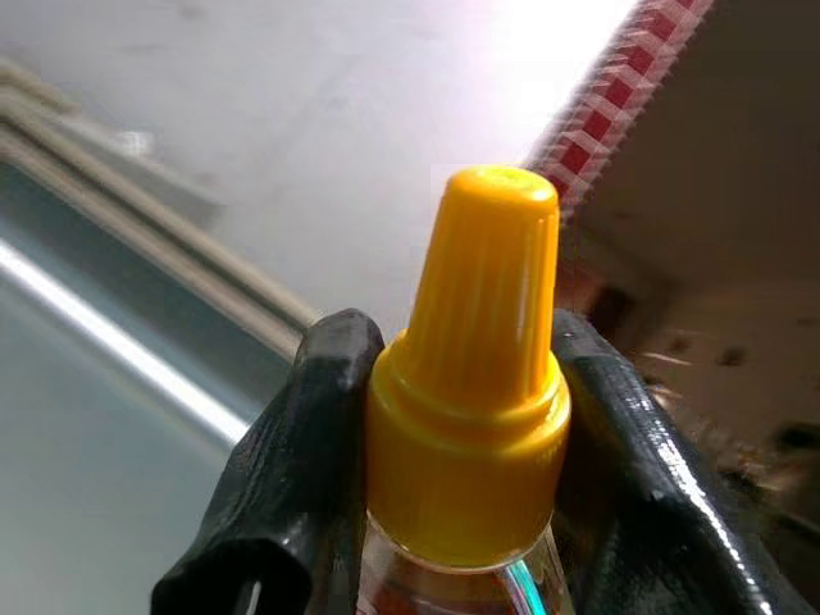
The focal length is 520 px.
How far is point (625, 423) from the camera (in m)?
0.063
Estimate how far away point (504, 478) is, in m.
0.065
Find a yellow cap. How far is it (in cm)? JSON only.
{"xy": [468, 400], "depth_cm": 6.3}
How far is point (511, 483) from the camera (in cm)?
6.5
